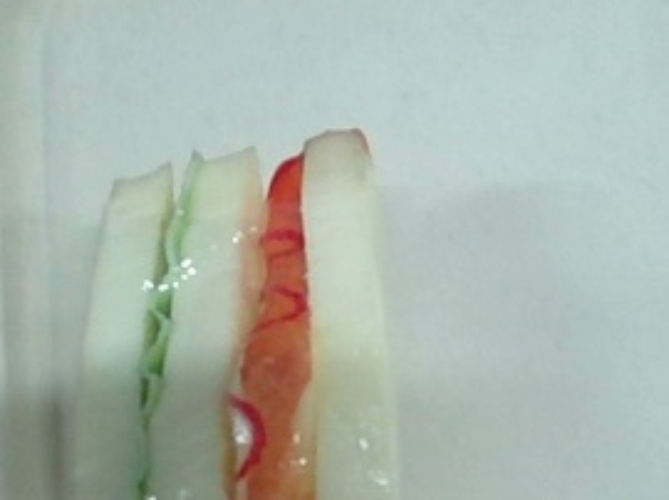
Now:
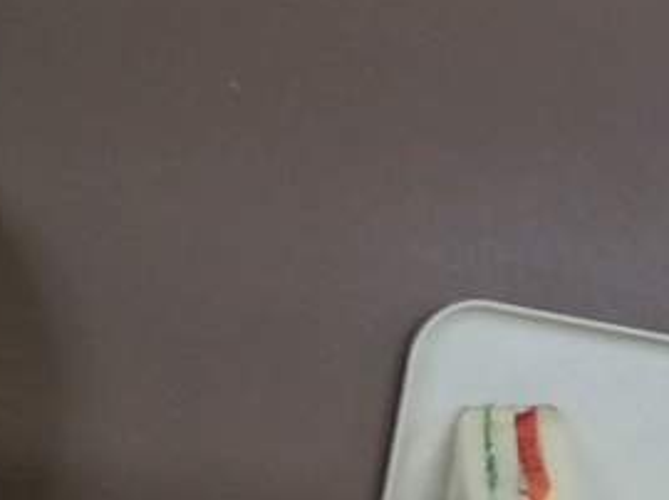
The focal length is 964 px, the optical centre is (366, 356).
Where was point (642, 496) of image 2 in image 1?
[563, 273]
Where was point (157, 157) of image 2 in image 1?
out of view
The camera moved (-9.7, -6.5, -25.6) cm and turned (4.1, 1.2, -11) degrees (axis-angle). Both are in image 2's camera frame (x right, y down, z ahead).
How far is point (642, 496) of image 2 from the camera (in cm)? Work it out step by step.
In image 1: (563, 273)
Lens distortion: small
Corrected for the turn = (563, 273) rotated by (-4.1, -1.2, 11) degrees = (547, 379)
Shift in y = 379 - 496 = -117 px
Pixels from centre = 379 - 356 = 23 px
Depth = (focal length · move down - pixels from centre · move ahead) / shift = (964 · (-6.5) - 23 · (-25.6)) / (-117) = (-6266 - (-588.8)) / (-117) = -5677.2 / (-117) = 48.5 cm
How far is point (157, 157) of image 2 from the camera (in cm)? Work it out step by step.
In image 1: out of view, so can't triangulate
Depth by eye ≈ 47.9 cm
